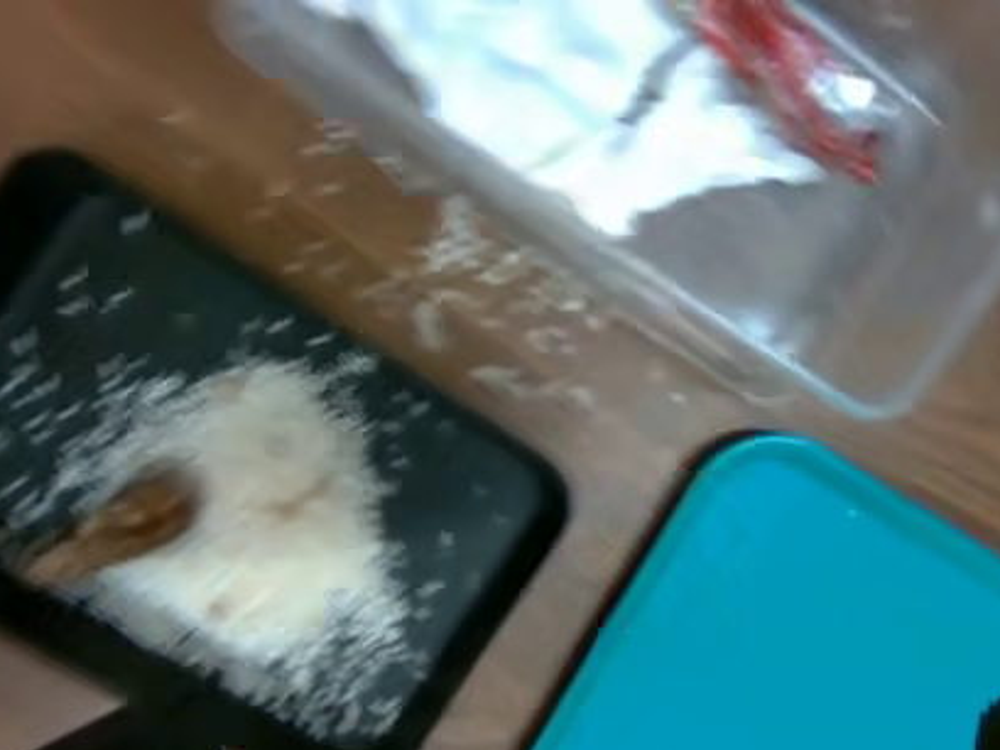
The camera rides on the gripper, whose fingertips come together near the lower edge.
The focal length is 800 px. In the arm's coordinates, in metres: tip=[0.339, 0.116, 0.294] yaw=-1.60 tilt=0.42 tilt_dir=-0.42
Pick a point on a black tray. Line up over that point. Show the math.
Black tray: at (67, 229)
Going straight down, the gripper lands at: (497, 472)
Offset right in the picture ≈ -0.188 m
Offset up in the picture ≈ 0.108 m
Picture right, in the arm's axes = (cos(yaw), sin(yaw)) = (cos(-1.60), sin(-1.60)) = (-0.029, -1.000)
Picture up, in the arm's axes = (-sin(yaw), cos(yaw)) = (1.000, -0.029)
Move = offset right × picture right + offset up × picture up = -0.188 × (-0.029, -1.000) + 0.108 × (1.000, -0.029) = (0.113, 0.185) m
Target = tip + move = (0.339, 0.116) + (0.113, 0.185) = (0.452, 0.301) m
Length of the move = √(0.113² + 0.185²) = 0.217 m
Lined up to begin with (within 0.02 m)? 0.217 ≥ 0.02, so no
